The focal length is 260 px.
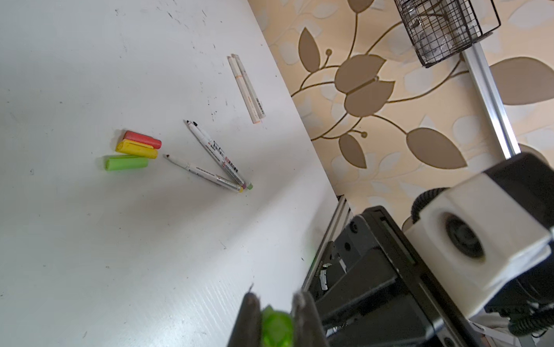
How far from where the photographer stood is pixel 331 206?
27.34 inches

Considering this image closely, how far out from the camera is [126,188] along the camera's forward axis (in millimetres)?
278

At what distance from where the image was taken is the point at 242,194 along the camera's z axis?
423mm

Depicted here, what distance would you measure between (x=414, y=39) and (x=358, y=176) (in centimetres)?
36.8

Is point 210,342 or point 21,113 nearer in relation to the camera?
point 21,113

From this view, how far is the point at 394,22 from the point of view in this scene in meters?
0.612

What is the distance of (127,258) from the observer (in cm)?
25.9

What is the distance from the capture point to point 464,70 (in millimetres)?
587

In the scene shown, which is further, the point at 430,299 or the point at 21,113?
the point at 21,113

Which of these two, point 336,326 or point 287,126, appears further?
point 287,126

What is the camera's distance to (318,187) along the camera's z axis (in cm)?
66.9

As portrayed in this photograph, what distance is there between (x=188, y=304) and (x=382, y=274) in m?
0.230

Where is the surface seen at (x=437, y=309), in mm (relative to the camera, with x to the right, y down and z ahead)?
(90, 71, 150)

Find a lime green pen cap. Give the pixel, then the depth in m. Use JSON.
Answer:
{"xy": [277, 333], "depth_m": 0.081}

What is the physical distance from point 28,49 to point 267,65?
18.73 inches

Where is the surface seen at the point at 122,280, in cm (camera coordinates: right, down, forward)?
(-14.5, 9.3, 25.0)

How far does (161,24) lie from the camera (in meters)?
0.388

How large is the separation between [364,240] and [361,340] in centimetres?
5.6
